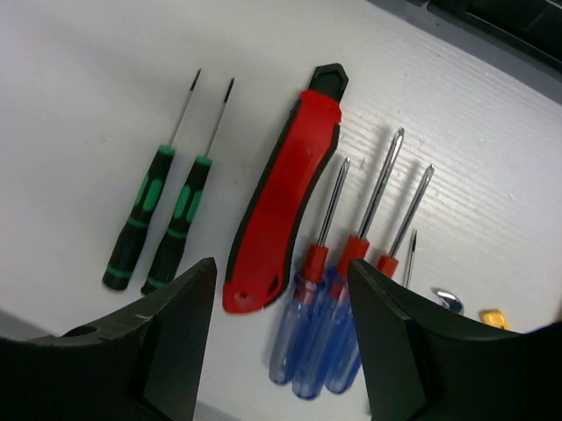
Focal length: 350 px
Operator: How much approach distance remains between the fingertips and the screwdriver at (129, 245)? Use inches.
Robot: 1.8 in
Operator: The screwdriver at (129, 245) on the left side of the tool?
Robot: yes
